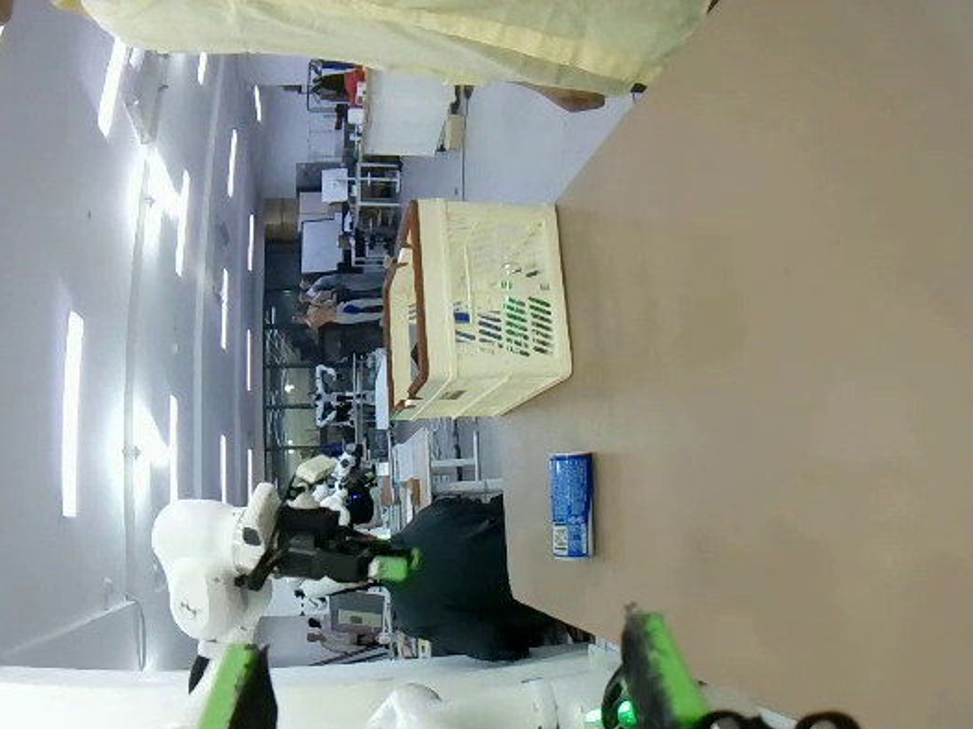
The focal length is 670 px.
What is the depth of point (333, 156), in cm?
524.3
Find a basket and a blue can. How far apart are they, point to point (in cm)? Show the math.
Basket: pixel (478, 337), depth ≈ 84.8 cm
Blue can: pixel (572, 470), depth ≈ 81.1 cm
Gap in the image plane ≈ 20.5 cm
Depth gap = 84.8 − 81.1 = 3.7 cm
Straight-line distance = √(gap in the image plane² + depth gap²) = √(20.5² + 3.7²) = 20.8 cm
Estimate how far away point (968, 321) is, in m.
0.29
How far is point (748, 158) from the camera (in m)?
0.47
